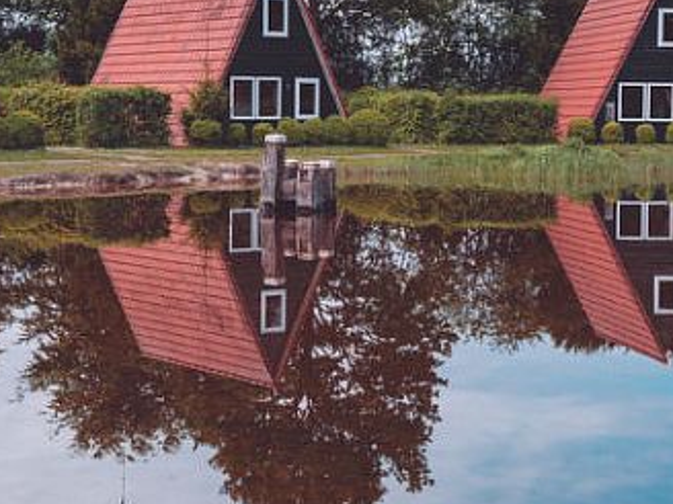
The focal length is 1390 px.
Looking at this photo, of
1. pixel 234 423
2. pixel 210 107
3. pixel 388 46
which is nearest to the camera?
pixel 234 423

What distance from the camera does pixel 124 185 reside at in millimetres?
30793

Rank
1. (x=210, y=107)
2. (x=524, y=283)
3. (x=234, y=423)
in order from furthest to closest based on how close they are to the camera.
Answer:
(x=210, y=107), (x=524, y=283), (x=234, y=423)

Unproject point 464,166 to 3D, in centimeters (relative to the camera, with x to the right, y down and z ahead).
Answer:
(322, -216, 3543)

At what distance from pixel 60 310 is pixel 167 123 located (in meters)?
29.7

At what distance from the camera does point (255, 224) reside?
2225 cm

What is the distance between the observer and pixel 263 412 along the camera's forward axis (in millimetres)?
9706

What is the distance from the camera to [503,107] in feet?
159

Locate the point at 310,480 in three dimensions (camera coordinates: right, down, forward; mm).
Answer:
(-154, 1323, 8174)

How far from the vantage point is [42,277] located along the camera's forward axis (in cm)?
1574

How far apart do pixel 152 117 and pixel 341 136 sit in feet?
21.0

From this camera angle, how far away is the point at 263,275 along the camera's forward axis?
16193 mm

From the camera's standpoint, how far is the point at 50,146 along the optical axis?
42.0m

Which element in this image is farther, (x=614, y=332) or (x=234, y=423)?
(x=614, y=332)

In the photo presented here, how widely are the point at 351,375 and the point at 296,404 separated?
1048 millimetres

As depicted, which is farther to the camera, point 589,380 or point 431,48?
point 431,48

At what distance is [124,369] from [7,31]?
5110 centimetres

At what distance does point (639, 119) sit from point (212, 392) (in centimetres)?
4425

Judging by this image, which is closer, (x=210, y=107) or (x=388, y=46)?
(x=210, y=107)

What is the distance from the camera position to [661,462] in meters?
9.02

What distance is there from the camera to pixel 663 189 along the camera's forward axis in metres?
31.9

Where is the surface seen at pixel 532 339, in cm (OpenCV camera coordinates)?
(179, 79, 1311)

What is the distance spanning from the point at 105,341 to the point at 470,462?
4.42 metres
